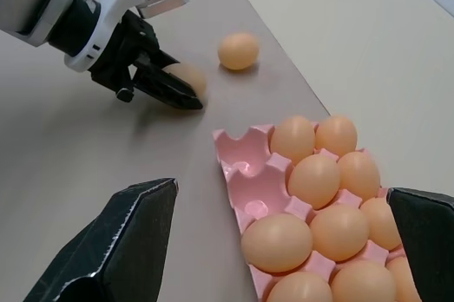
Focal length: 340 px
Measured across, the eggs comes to 5 centimeters.
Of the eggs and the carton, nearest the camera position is the eggs.
